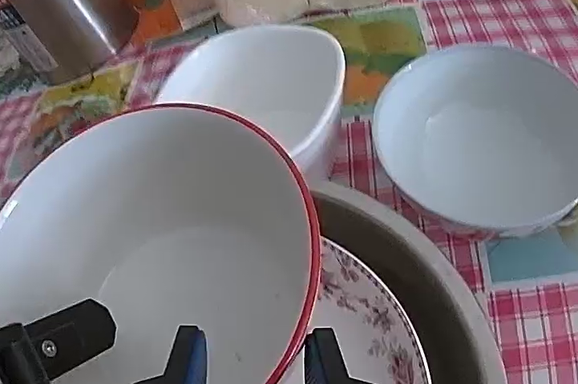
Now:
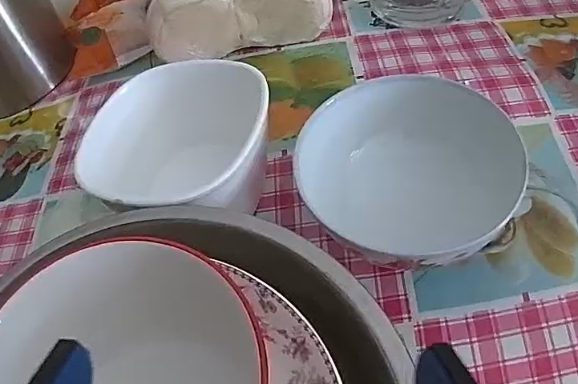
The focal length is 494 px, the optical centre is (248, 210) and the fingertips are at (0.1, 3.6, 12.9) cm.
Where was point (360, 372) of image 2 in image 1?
[442, 343]
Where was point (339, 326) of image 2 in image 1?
[421, 299]
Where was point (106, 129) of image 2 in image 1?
[176, 95]
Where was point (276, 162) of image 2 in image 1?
[350, 128]
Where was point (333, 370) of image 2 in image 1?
[415, 342]
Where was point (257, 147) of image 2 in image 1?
[335, 114]
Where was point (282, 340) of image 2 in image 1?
[363, 309]
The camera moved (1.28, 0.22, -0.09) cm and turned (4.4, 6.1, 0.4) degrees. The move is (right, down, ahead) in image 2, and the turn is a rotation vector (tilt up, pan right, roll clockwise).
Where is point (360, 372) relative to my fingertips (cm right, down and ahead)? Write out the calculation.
Match in image 1: (442, 343)
Lens distortion: too large to triangulate
Depth by eye ≈ 16.8 cm
Right of the camera ≈ 4.0 cm
Down from the camera ≈ 5.8 cm
From the fingertips = (right, down, depth) − fingertips = (4.0, 5.8, 16.8) − (0.1, 3.6, 12.9) = (3.9, 2.2, 3.9) cm
Would the fingertips close on that exact spot? no
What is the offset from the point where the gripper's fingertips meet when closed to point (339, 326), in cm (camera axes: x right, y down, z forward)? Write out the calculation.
Match in image 1: (421, 299)
Lens distortion: too large to triangulate
Depth by eye ≈ 18.1 cm
Right of the camera ≈ 3.5 cm
Down from the camera ≈ 4.4 cm
From the fingertips = (right, down, depth) − fingertips = (3.5, 4.4, 18.1) − (0.1, 3.6, 12.9) = (3.4, 0.8, 5.2) cm
Would the fingertips close on that exact spot? no
